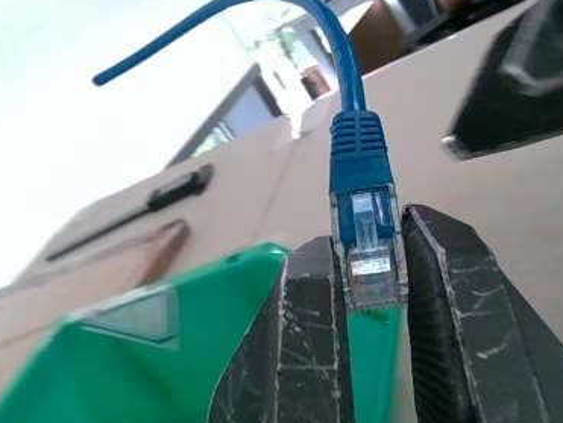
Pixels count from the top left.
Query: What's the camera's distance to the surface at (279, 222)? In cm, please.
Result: around 45.2 centimeters
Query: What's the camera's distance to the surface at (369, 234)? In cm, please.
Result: around 9.3 centimeters
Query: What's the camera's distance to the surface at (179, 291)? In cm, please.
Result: around 27.2 centimeters
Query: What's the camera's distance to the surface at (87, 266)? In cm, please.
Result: around 57.7 centimeters
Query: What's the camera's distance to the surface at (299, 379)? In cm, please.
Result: around 6.2 centimeters
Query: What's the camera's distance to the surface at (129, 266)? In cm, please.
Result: around 51.3 centimeters
